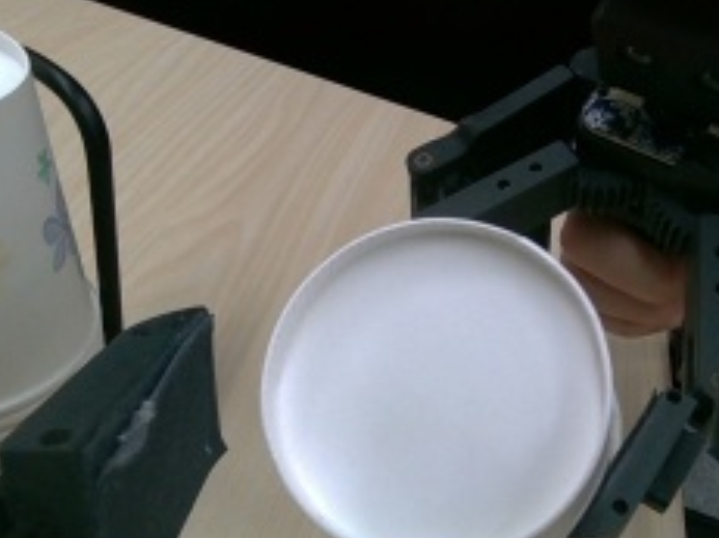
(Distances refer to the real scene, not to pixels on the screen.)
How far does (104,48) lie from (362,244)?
0.432 m

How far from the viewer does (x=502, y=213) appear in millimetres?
176

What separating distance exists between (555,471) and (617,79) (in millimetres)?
113

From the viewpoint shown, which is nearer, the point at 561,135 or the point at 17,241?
the point at 17,241

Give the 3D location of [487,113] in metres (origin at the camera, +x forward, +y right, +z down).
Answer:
(0.188, 0.036, -0.043)

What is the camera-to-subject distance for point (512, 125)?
186 millimetres

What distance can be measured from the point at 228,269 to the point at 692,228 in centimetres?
22.4

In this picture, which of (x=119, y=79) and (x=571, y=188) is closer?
(x=571, y=188)

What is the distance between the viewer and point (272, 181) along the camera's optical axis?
39.6 centimetres

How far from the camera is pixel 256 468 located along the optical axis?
0.826ft

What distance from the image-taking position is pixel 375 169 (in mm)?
432

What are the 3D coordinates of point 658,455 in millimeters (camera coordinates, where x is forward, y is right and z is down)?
(133, 61, 38)

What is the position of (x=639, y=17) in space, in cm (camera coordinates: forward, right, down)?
(15.0, 6.3, -5.6)

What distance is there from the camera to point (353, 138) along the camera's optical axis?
0.456m

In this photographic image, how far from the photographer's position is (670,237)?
16.7cm

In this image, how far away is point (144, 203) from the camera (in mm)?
357

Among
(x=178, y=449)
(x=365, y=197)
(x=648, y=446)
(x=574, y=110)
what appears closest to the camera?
(x=178, y=449)

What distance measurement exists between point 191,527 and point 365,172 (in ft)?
0.829

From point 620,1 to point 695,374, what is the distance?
8.6 cm

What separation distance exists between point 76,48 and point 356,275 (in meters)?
0.431

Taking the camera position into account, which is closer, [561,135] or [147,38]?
[561,135]

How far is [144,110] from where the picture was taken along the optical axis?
0.426 meters

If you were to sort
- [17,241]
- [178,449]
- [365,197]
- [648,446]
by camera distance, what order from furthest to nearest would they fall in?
[365,197], [17,241], [648,446], [178,449]
